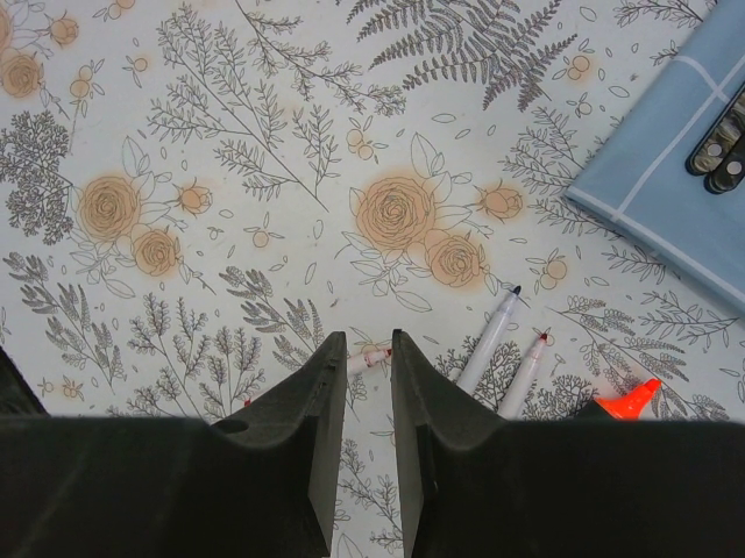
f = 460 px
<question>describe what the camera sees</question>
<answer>A dark gripper is over a floral-patterned surface with a few white pens, a bright orange-red item partly hidden at the lower right, and a blue cloth with a black and silver object on it.</answer>
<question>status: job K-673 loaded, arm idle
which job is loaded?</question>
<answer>K-673</answer>
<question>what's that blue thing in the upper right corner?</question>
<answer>It looks like a folded piece of blue cloth with white lines on it.</answer>
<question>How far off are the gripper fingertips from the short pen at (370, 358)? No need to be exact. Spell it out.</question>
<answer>nine centimetres</answer>
